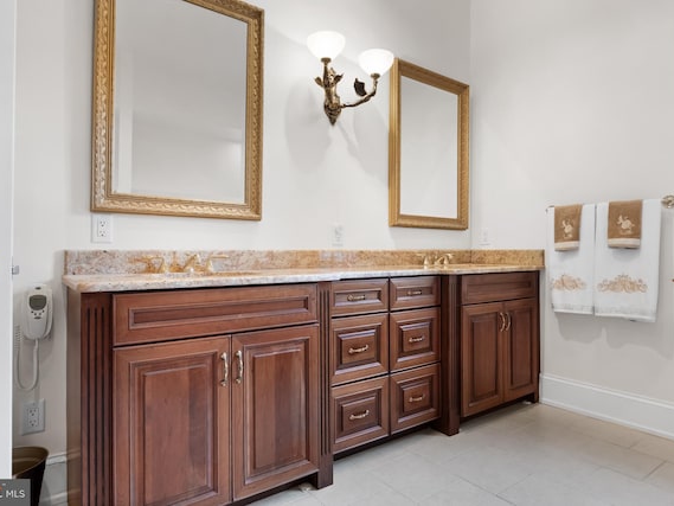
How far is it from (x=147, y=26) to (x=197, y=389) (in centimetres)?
159

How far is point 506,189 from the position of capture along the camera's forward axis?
121 inches

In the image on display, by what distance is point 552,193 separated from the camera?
2.82m

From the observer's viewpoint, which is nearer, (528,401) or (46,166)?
(46,166)

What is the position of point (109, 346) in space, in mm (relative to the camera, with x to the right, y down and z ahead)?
(-721, 297, 1290)

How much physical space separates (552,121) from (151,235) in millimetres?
2622

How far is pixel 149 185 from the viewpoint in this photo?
1857 mm

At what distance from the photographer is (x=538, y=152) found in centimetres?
290

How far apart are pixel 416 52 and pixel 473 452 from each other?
257 cm

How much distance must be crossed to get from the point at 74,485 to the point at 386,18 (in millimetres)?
3038

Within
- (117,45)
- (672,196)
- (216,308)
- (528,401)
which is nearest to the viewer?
(216,308)

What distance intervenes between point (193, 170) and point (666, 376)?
9.05ft

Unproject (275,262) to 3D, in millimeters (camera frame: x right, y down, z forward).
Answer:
(-334, 51, 2221)

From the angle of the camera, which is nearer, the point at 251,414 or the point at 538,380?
the point at 251,414

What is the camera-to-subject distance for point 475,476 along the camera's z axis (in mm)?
1864

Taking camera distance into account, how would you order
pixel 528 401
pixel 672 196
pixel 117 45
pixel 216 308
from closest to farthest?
pixel 216 308 < pixel 117 45 < pixel 672 196 < pixel 528 401

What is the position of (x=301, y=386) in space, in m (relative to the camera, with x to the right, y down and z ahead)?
(-0.15, 0.56, 1.71)

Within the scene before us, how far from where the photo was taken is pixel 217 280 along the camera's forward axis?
146 cm

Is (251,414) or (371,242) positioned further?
(371,242)

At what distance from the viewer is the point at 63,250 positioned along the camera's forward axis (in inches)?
65.2

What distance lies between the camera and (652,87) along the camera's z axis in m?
2.38

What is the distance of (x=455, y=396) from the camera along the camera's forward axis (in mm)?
2322

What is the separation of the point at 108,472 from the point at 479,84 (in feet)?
11.0
